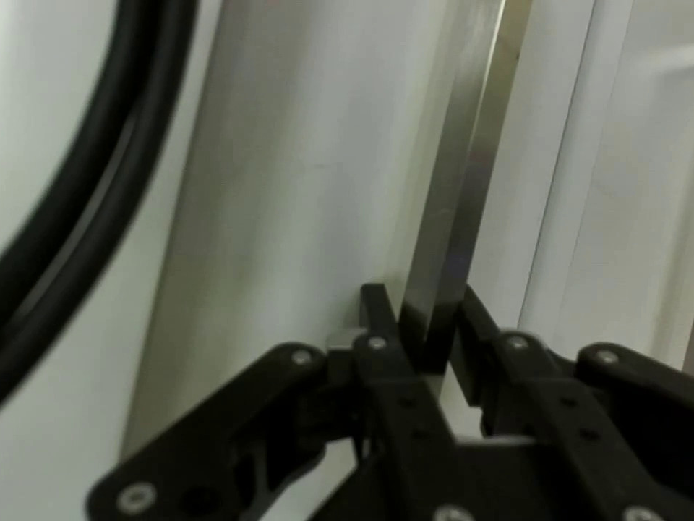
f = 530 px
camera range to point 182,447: 0.09 meters
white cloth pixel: not in view
